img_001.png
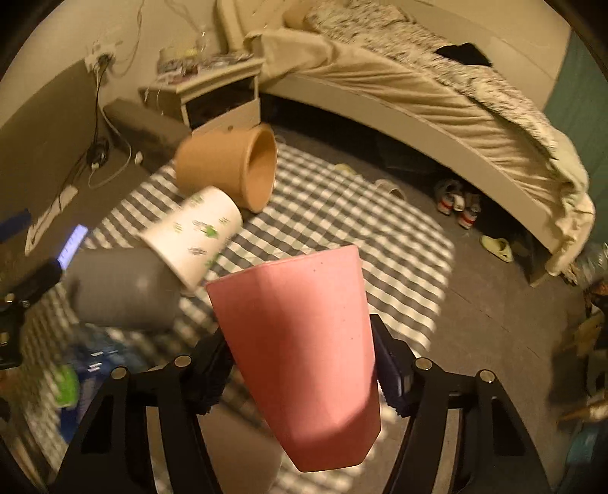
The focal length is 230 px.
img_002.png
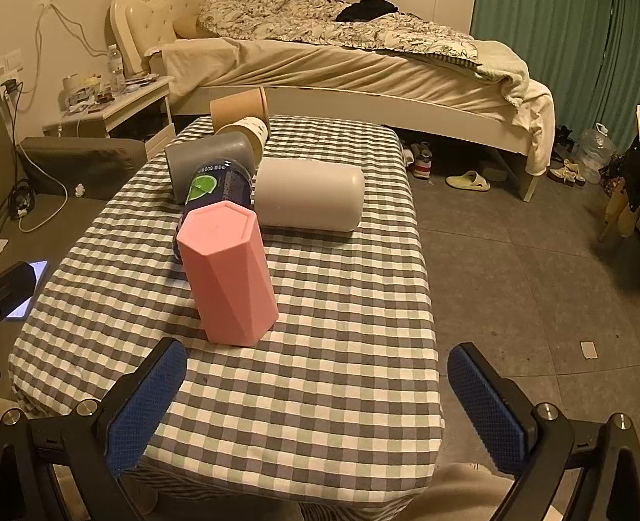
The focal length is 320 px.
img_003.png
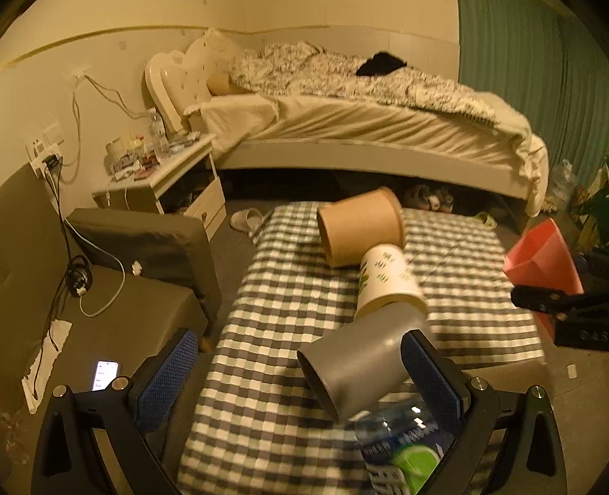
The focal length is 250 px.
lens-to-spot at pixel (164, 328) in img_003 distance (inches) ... 18.7
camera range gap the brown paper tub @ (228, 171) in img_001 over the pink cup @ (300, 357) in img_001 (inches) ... 4.6
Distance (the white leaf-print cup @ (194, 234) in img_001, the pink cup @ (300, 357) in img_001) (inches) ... 5.3
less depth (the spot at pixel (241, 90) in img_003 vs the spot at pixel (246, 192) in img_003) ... spot at pixel (241, 90) in img_003
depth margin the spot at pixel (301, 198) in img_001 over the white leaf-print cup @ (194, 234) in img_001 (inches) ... 3.8
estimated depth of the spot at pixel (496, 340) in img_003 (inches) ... 8.3
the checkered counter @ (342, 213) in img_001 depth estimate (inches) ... 10.1
